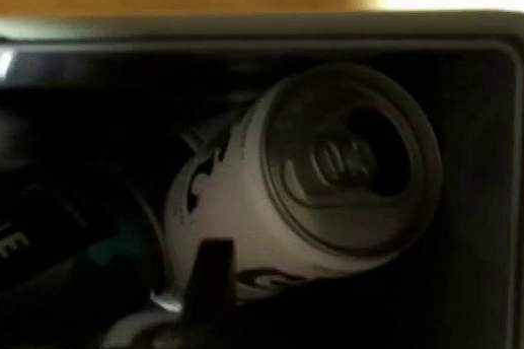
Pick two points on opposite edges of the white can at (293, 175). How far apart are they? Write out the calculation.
Physical size ≈ 5.1 cm
Endpoints: (271, 88), (320, 277)
Apparent size = sqrt((320 - 271)^2 + (277 - 88)^2) = 195 px
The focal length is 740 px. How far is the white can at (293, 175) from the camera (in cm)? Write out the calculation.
Distance = focal length * physical size / apparent size = 740 * 5.1 / 195 = 19.4 cm
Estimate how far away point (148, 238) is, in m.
0.248
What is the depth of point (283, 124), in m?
0.192
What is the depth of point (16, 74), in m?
0.153
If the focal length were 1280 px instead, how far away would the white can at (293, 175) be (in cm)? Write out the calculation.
Distance = focal length * physical size / apparent size = 1280 * 5.1 / 195 = 33.5 cm
